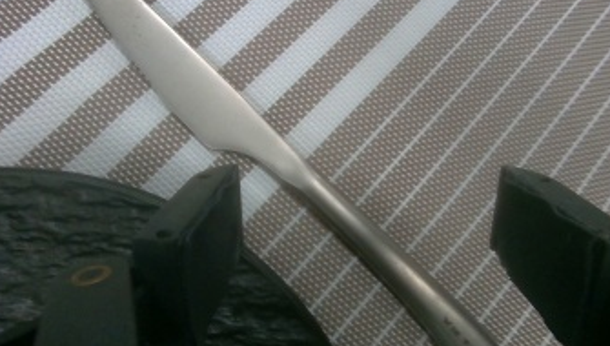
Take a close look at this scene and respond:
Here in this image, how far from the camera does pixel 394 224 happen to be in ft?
0.48

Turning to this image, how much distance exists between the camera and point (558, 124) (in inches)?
6.07

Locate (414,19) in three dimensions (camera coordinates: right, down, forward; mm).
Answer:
(44, -61, 153)

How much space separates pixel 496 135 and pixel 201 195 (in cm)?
12.1

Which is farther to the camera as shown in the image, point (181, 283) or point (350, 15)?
point (350, 15)

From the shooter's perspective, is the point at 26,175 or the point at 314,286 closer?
the point at 26,175

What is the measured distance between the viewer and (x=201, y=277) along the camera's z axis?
0.07 meters

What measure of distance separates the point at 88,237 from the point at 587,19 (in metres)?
0.21

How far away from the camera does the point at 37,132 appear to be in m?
0.14

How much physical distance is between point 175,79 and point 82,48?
0.03 metres

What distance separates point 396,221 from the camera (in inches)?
5.72

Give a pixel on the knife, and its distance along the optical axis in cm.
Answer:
[246,137], 14.2 cm

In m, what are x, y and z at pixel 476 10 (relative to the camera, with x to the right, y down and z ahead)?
(0.070, -0.067, 0.156)

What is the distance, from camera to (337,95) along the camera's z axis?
0.15 meters

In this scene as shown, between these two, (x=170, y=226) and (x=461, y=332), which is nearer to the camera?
(x=170, y=226)

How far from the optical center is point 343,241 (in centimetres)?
14.2

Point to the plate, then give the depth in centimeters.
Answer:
(55, 243), 11.9 centimeters

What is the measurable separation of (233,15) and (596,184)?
159mm

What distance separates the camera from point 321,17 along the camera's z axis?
0.493 feet
